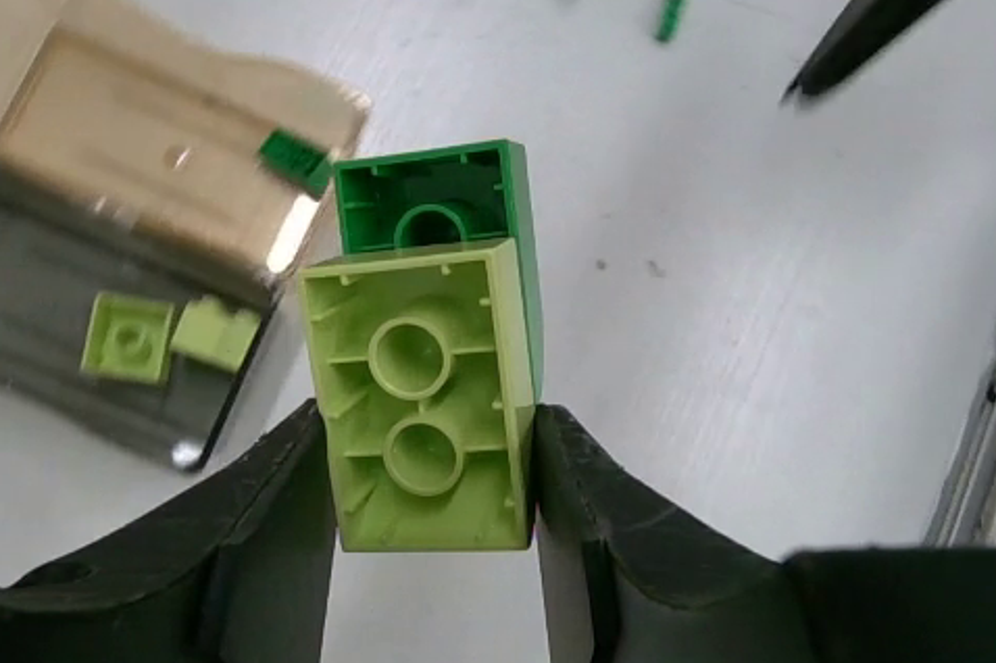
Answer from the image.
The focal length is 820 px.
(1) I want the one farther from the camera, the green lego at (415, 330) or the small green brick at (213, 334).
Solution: the small green brick
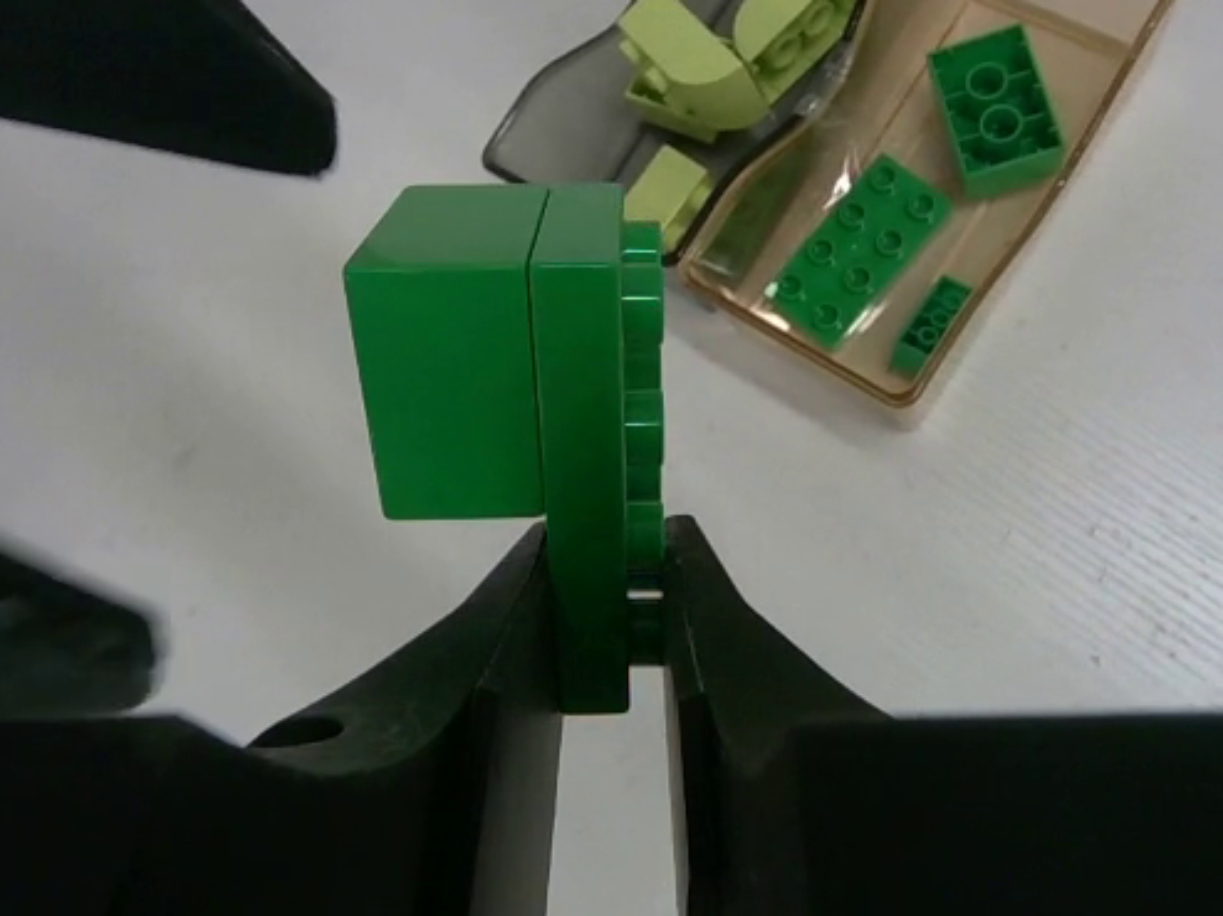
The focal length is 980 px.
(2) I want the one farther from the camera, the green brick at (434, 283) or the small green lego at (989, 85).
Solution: the small green lego
